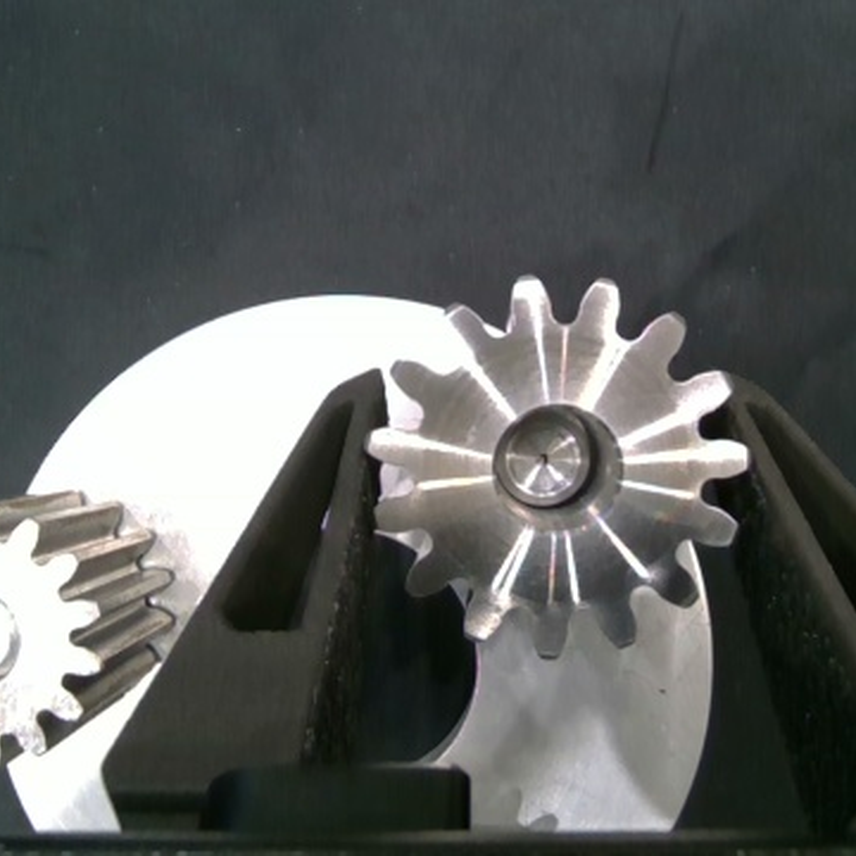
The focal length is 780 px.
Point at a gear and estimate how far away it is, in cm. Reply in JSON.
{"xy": [559, 460], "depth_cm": 9.8}
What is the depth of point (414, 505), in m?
0.10
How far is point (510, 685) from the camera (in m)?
0.14
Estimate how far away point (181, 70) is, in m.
0.15
